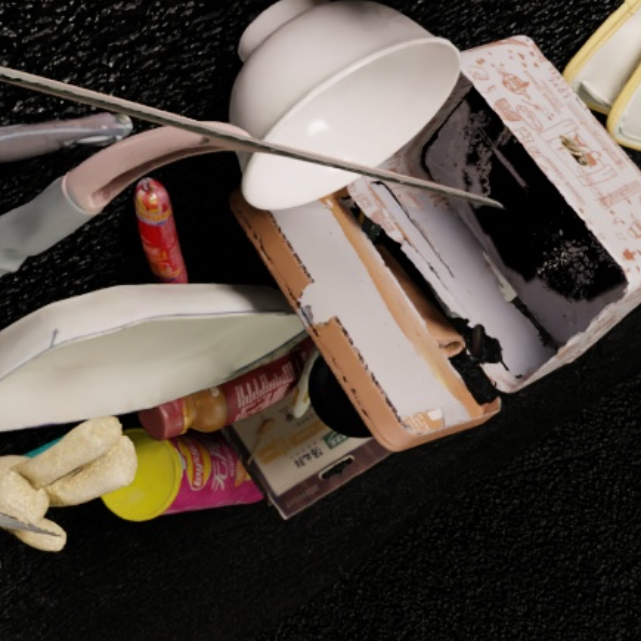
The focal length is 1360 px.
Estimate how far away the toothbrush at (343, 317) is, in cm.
95.4
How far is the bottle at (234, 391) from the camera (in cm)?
99.5
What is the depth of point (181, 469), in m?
1.089
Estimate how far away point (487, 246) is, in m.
0.963
